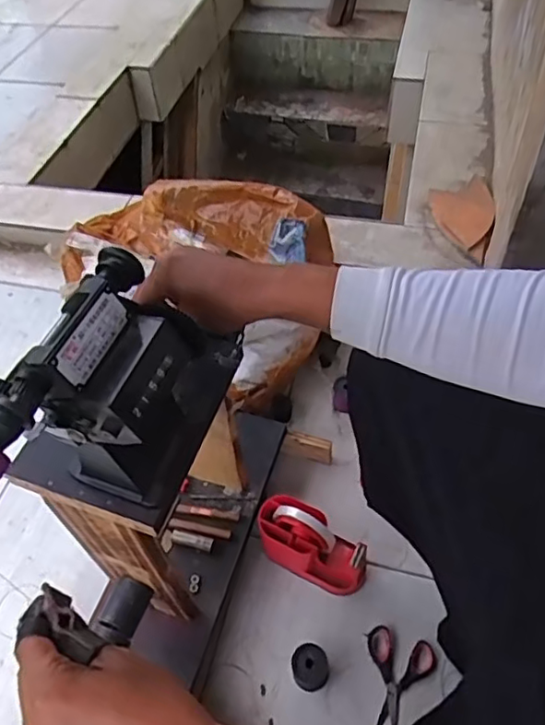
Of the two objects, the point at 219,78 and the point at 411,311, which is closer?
the point at 411,311

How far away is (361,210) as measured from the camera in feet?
7.865

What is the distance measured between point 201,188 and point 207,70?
1367 millimetres

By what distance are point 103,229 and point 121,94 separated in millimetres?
761

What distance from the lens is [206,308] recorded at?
1.654 feet

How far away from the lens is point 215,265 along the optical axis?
50.4cm

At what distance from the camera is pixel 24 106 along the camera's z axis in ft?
5.591

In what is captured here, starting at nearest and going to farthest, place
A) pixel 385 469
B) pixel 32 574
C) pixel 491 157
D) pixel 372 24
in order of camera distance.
pixel 385 469, pixel 32 574, pixel 491 157, pixel 372 24

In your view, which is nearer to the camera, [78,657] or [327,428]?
[78,657]

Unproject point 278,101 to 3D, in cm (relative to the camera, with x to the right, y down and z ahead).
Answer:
(2.8, -110.4, 243.6)

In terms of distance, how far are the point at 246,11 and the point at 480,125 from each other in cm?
138.8

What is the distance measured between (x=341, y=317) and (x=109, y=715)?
31.3 cm

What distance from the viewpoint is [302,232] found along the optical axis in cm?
96.2

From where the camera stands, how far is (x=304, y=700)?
2.466ft

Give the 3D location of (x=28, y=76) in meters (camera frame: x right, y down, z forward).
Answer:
(-0.765, -0.895, 1.789)

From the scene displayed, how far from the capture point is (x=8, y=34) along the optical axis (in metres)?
2.053

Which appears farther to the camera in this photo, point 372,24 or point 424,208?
point 372,24

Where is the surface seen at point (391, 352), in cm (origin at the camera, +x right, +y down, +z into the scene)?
(9.8, -0.9, 48.8)

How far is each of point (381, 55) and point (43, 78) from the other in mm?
1277

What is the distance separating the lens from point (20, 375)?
1.221 feet

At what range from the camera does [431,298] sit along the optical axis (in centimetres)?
45.0

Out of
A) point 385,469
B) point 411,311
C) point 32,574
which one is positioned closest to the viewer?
point 411,311

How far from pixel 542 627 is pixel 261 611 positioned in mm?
424
